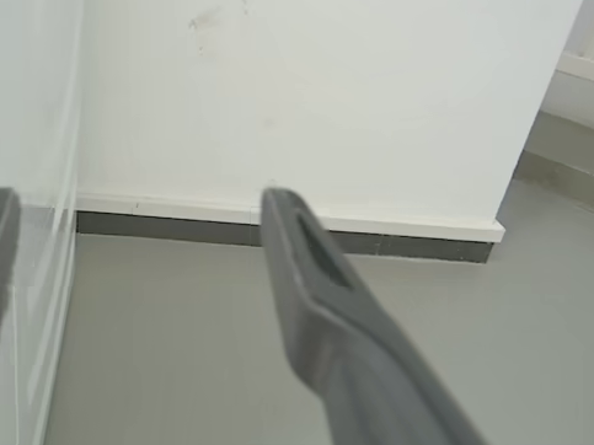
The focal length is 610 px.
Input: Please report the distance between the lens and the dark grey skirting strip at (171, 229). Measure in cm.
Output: Approximately 100.3 cm.
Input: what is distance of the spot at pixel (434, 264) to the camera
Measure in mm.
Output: Approximately 1100 mm.
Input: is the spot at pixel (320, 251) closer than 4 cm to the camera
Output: No.
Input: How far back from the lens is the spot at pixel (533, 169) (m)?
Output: Approximately 1.449 m.
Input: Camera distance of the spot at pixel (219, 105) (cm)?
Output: Approximately 90.5 cm.
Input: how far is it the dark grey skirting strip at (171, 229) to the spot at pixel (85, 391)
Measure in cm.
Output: Approximately 35.1 cm.
